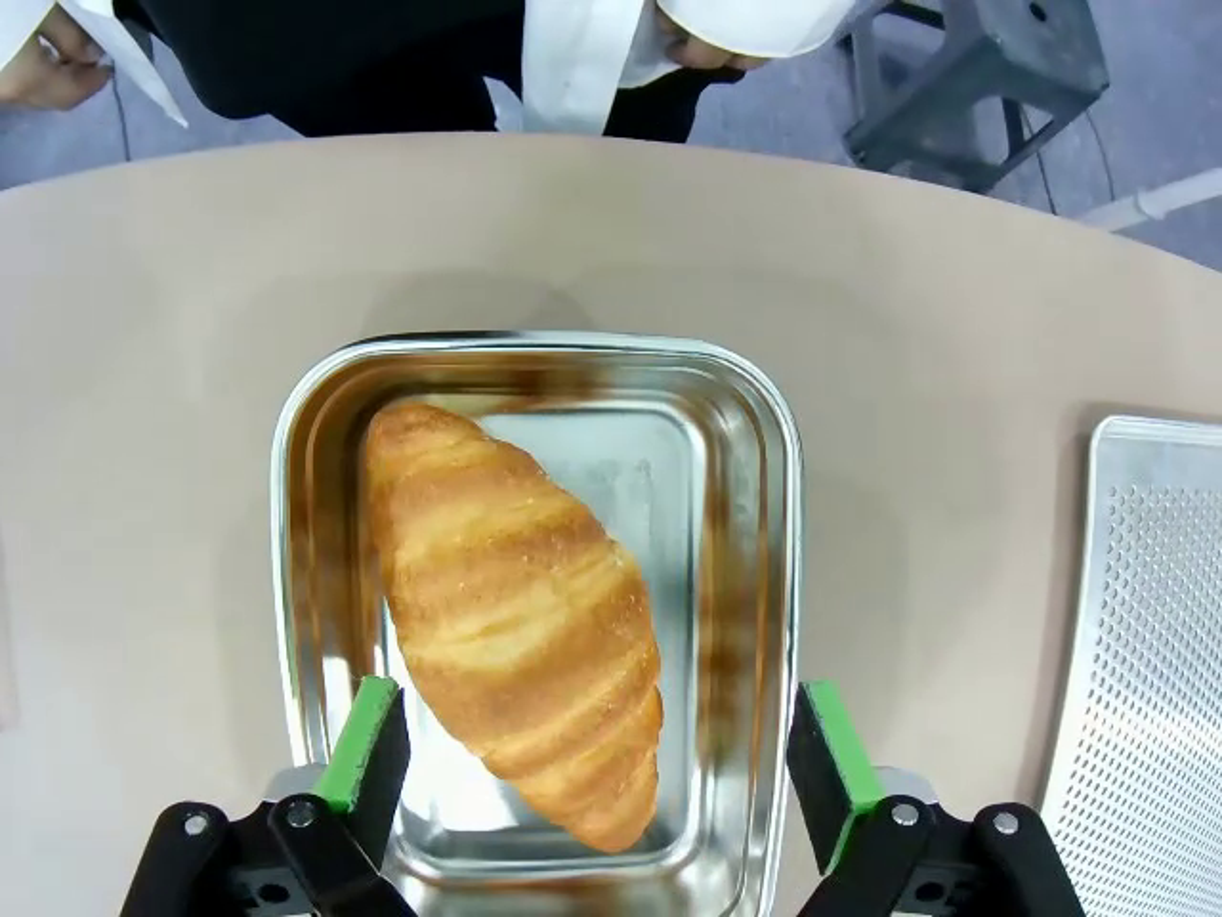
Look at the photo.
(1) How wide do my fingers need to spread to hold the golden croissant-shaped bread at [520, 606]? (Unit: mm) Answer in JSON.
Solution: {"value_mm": 66}
